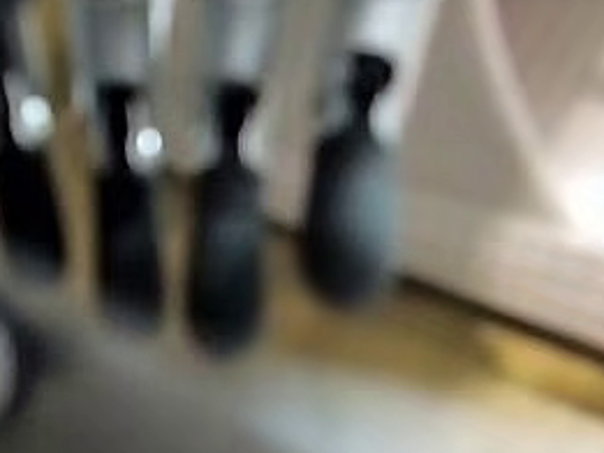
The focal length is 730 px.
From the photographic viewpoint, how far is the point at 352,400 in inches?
7.61

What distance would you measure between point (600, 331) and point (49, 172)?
135mm

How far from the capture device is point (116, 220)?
0.463 feet

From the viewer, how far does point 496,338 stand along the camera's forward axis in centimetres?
19.9

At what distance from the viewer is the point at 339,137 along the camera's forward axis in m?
0.128

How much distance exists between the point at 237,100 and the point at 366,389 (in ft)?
0.322

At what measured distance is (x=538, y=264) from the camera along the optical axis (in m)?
0.189

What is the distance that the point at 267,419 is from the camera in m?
0.190

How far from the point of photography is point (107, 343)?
19.6cm

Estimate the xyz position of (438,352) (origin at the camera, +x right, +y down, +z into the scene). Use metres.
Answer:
(0.036, 0.033, 0.199)

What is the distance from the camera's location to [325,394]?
0.194 metres

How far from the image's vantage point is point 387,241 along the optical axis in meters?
0.146

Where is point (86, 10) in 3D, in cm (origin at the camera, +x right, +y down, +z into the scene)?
(-3.4, -3.4, 11.3)

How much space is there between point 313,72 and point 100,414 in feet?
0.369

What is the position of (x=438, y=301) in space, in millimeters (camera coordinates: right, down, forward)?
(36, 21, 204)
